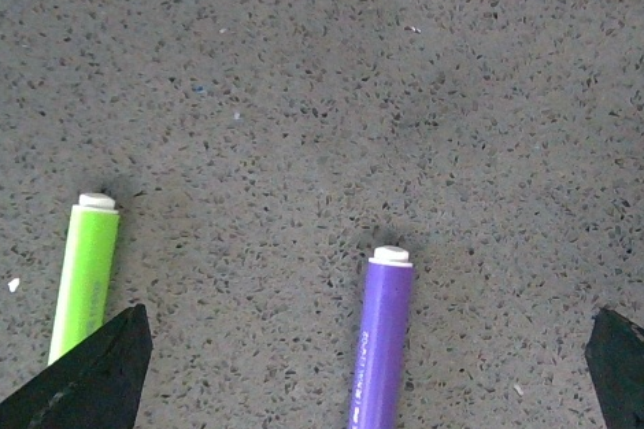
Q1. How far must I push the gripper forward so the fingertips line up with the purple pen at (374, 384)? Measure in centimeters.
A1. Around 5.2 cm

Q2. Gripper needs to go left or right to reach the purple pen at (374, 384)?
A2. Right

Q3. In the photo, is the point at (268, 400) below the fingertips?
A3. Yes

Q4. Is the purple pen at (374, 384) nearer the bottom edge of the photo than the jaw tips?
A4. Yes

